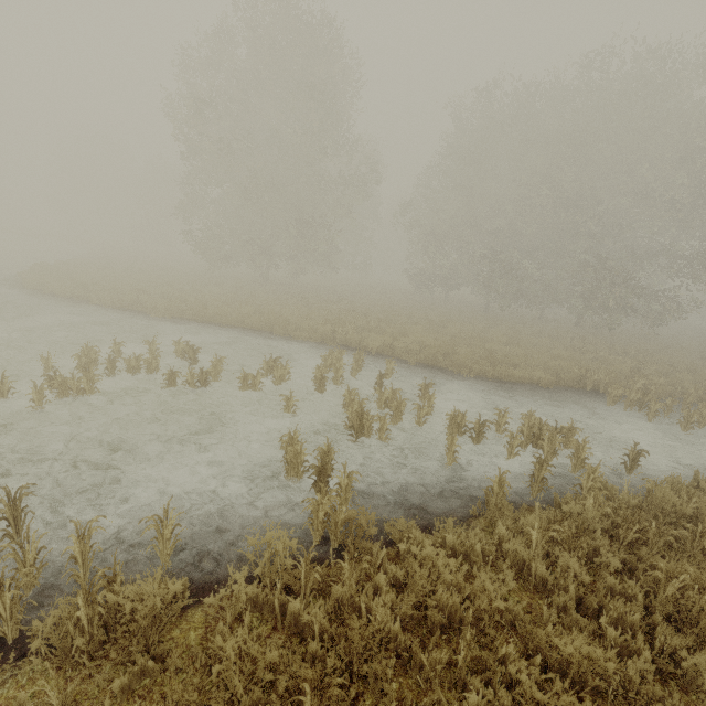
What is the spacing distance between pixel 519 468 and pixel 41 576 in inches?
301

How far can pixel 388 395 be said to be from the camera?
9.28 metres

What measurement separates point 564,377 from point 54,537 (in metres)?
14.8

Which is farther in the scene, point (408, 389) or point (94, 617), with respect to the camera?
point (408, 389)

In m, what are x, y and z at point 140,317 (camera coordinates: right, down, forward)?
(-9.14, -1.54, 15.19)

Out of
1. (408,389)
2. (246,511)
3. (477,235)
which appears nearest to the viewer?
(246,511)

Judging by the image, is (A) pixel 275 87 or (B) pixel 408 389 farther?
(A) pixel 275 87

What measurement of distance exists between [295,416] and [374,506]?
11.8 feet

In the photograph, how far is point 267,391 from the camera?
988 centimetres

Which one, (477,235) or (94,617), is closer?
(94,617)

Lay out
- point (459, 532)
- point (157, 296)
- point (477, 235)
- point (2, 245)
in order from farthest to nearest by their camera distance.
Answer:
point (2, 245) > point (477, 235) > point (157, 296) > point (459, 532)

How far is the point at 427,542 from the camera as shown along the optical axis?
4301 mm

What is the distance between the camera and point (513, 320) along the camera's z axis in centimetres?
2609

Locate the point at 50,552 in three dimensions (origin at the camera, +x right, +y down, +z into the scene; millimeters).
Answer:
(-3612, 2375, 4211)

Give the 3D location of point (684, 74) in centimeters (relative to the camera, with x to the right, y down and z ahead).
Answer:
(1875, -1576, 1997)

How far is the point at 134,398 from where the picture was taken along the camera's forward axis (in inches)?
337

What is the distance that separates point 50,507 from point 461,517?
600cm

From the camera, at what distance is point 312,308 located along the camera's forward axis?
66.3 feet

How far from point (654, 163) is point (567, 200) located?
17.1 ft

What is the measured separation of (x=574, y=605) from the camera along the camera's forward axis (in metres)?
4.08

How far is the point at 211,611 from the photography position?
11.5ft

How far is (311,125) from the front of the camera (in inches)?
886

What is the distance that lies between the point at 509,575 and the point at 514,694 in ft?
3.75
